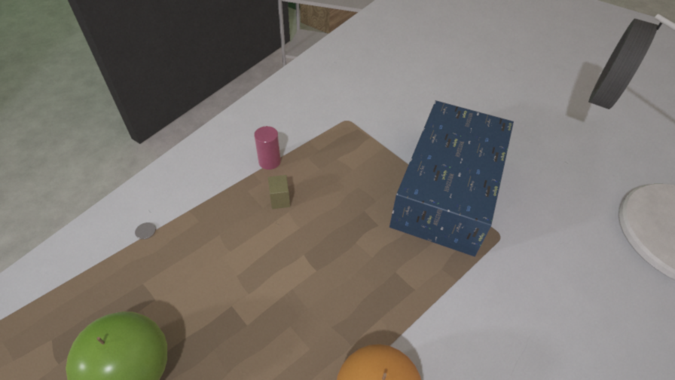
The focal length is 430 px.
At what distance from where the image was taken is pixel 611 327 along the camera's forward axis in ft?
1.484

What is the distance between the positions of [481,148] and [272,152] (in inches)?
10.30

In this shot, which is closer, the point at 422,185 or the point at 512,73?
the point at 422,185

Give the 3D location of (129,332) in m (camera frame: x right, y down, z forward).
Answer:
(-0.175, 0.120, 0.363)

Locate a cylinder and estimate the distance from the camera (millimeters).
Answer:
[267, 147], 547 millimeters

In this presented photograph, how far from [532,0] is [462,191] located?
64.7 cm

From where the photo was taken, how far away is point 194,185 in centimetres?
55.8

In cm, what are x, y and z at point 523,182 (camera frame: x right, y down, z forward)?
(25.0, -1.0, 57.9)

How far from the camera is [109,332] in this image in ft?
1.179

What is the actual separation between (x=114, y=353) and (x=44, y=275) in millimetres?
189

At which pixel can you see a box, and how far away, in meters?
(453,178), 0.492 meters

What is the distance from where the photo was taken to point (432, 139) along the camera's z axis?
53.3 cm

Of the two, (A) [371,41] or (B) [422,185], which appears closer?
(B) [422,185]

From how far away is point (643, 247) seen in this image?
503 mm

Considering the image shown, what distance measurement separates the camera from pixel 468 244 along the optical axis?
489 mm

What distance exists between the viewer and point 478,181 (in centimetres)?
49.1

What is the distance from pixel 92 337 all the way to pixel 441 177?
1.228 feet

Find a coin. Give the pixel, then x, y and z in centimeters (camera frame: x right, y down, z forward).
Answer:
(145, 231), at (-22.7, 4.8, 50.8)

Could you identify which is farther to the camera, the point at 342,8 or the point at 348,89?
the point at 342,8

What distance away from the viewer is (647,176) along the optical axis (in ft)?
1.945
